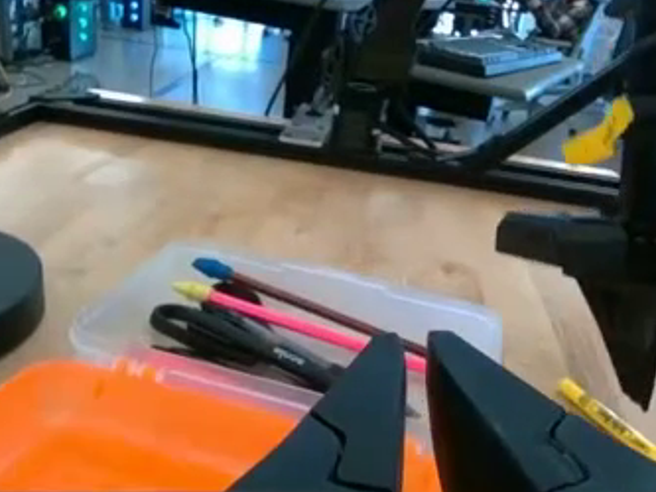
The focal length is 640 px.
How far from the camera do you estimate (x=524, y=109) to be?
3.370ft

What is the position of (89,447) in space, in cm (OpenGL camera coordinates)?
(-10.8, -9.1, -29.2)

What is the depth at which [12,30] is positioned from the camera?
4.601m

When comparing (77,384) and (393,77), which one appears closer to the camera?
(77,384)

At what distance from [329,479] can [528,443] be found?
0.072 ft

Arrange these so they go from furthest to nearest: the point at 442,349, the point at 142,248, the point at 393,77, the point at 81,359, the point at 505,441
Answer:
1. the point at 393,77
2. the point at 142,248
3. the point at 81,359
4. the point at 442,349
5. the point at 505,441

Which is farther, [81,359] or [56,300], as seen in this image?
[56,300]

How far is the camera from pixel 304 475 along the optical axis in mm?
62

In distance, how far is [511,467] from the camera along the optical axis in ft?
0.215

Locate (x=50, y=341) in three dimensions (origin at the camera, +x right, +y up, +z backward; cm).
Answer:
(-15.8, -5.4, -36.8)

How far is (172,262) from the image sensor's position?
1.404 ft

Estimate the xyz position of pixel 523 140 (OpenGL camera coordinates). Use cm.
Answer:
(21.4, 11.6, -69.1)

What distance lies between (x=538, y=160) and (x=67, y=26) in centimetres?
477.6

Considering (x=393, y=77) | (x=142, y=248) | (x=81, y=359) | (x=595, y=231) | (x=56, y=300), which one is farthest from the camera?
(x=393, y=77)

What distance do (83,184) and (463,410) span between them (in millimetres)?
563

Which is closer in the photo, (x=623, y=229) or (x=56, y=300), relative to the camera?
(x=623, y=229)

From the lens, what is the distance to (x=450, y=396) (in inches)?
3.46

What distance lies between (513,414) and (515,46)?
4.124 feet

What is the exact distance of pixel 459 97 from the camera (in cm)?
101.0

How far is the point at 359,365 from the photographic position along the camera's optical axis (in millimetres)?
92

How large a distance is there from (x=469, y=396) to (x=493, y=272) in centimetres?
45.9

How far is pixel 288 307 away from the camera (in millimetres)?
406

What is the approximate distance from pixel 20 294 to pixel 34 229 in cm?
14.7
